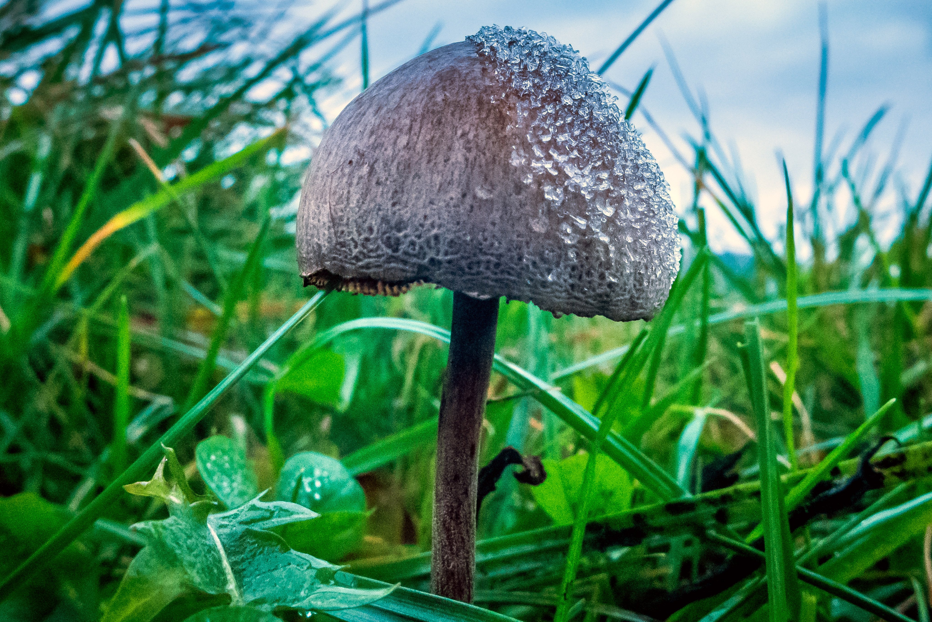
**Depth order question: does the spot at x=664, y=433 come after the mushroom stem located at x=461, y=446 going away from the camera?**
yes

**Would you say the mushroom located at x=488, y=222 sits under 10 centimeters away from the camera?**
yes

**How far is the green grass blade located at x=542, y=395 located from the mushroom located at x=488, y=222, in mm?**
23 millimeters

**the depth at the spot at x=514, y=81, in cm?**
6.0 centimeters

